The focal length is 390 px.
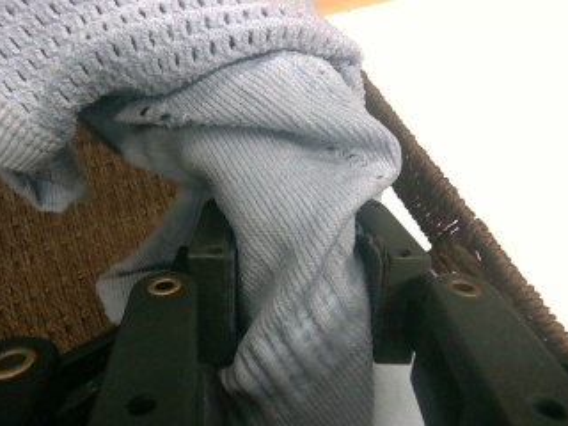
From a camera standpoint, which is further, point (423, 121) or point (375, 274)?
point (423, 121)

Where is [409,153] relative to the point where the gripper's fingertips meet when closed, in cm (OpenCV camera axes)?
(5.7, -3.0, 7.3)

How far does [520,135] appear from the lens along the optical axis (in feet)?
1.234

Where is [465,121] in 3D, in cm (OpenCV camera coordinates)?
(16.9, -8.5, 37.1)

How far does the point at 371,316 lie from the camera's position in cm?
8.5

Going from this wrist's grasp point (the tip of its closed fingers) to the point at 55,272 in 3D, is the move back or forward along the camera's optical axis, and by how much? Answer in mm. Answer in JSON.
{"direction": "forward", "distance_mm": 124}

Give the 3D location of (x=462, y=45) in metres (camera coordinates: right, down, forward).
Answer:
(0.190, -0.180, 0.425)

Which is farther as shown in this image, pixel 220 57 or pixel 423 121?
pixel 423 121

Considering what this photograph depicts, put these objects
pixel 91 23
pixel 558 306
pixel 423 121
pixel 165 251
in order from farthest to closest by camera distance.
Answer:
1. pixel 423 121
2. pixel 558 306
3. pixel 165 251
4. pixel 91 23

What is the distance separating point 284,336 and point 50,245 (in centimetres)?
22.4

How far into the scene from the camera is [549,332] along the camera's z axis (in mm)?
154

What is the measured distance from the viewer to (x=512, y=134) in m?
0.375

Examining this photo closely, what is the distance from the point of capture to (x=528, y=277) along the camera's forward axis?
304mm

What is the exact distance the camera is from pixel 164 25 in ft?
0.249

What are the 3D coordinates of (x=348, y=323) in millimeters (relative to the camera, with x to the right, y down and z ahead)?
(14, 24, 84)

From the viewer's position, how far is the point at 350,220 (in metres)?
0.091

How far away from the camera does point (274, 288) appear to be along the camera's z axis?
84 millimetres

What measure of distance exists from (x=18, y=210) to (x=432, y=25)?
0.439 metres

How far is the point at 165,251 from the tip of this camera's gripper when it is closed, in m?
0.039

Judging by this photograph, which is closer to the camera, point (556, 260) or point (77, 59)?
point (77, 59)

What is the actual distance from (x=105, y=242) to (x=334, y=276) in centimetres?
21.1

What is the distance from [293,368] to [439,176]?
12.7 centimetres

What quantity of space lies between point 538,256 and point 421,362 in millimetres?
297

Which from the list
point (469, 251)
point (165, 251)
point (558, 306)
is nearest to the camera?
point (165, 251)

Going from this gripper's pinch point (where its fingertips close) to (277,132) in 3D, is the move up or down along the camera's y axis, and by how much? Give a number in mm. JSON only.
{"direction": "up", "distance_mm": 21}

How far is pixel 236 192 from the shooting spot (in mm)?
85

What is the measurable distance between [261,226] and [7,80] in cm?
5.8
